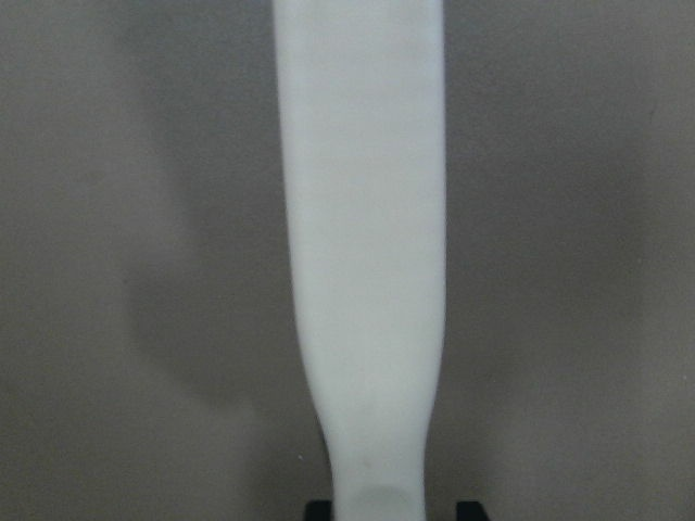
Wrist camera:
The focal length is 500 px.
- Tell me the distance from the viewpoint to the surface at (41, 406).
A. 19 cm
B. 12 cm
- A. 19 cm
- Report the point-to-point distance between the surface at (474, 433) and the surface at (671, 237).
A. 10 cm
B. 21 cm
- A. 10 cm
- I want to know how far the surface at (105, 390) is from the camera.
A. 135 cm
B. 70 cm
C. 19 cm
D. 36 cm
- C. 19 cm
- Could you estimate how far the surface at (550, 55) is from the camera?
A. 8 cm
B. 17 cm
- B. 17 cm
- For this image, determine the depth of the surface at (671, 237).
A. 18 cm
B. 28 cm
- A. 18 cm
